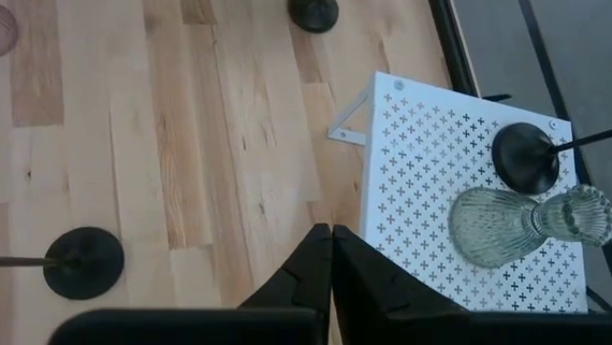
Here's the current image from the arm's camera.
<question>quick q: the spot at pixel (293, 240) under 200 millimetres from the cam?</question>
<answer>nope</answer>
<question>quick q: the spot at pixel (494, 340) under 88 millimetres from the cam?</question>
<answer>yep</answer>
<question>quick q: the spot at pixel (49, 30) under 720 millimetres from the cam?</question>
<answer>yep</answer>
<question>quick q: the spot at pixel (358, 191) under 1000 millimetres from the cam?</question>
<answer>yep</answer>
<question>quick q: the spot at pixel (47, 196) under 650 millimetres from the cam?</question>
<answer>yep</answer>
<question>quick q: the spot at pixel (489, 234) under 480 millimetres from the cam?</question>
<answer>yep</answer>
